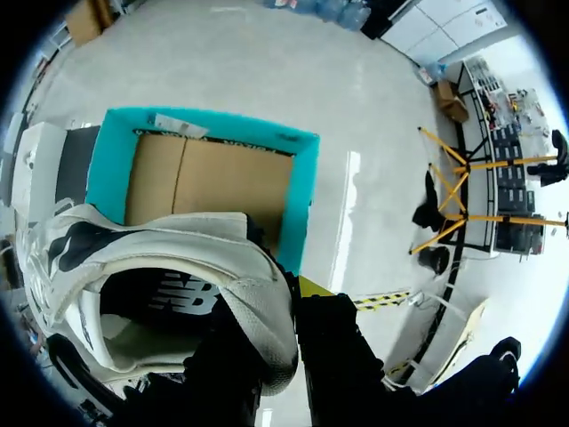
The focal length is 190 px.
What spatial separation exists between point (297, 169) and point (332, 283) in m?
1.188

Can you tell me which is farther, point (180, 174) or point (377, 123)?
point (377, 123)

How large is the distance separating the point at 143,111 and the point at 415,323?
9.133 ft

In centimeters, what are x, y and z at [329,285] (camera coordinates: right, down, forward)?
(32.7, 56.7, 131.8)

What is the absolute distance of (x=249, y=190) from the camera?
0.404 m

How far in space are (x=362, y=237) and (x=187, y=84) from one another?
178.4 cm

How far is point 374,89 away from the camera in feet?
4.508

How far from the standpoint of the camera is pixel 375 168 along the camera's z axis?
1374 mm

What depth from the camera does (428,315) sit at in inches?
64.86

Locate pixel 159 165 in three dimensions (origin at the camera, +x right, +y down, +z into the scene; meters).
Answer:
(-0.290, -0.103, 0.354)

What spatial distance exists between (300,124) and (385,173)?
799mm

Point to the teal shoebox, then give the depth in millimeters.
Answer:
[298, 178], 355 millimeters

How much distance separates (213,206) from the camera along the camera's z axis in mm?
390

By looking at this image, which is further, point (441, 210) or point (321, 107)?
point (441, 210)

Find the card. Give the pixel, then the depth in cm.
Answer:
(182, 126), 29.1 cm

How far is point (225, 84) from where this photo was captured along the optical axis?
1.097 m

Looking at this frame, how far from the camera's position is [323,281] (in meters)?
1.307

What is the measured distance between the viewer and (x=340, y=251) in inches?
52.17

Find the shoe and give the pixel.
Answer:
(169,267)

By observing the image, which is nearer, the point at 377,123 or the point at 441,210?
the point at 377,123
